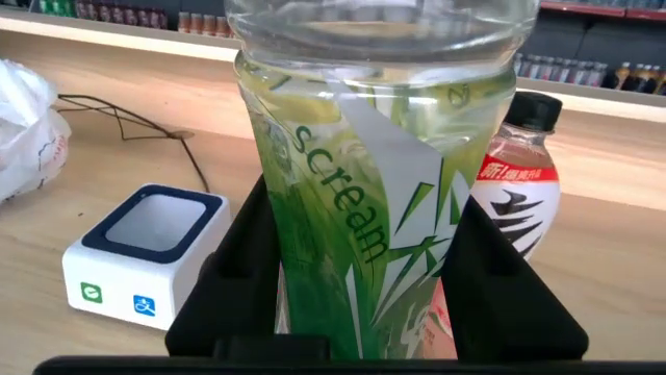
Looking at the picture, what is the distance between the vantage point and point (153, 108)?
2.147ft

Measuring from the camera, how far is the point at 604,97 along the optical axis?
1.362ft

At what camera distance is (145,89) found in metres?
0.641

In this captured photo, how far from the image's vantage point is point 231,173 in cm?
51.3

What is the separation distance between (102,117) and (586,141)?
83.1 centimetres

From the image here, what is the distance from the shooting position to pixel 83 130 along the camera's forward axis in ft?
1.933

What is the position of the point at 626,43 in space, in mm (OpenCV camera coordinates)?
(1355, -662, 1550)

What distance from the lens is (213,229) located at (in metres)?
0.290

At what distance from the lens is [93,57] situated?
63.5 cm

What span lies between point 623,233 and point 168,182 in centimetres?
62.7

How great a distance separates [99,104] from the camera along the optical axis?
0.670 metres

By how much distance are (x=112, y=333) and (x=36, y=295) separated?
0.088m

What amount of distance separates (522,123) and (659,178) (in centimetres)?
48.0

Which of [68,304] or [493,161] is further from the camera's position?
[68,304]

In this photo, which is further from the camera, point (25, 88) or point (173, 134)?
point (173, 134)

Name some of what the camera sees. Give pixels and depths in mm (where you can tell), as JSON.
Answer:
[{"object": "scanner", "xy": [144, 255], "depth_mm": 253}, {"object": "bottle", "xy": [364, 219]}]

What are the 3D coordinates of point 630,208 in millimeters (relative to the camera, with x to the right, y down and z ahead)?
(454, 33, 513)

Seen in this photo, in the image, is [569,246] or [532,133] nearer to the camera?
[532,133]
